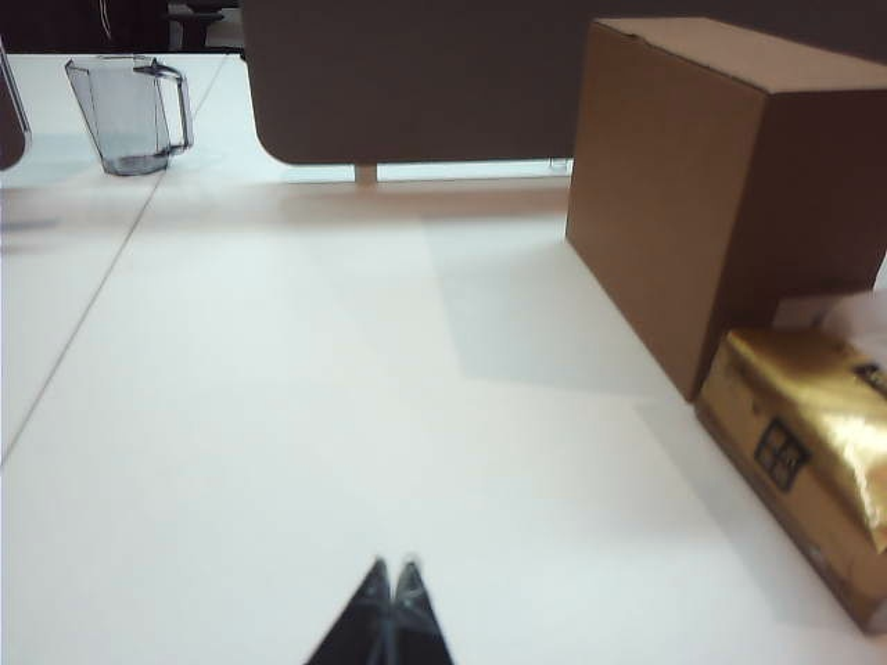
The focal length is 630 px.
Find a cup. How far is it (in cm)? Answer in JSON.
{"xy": [130, 111], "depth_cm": 61.3}
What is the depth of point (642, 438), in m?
0.335
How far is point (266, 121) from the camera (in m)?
0.599
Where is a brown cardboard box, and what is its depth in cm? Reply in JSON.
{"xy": [721, 182], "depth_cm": 30.9}
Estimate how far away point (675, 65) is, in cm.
34.5
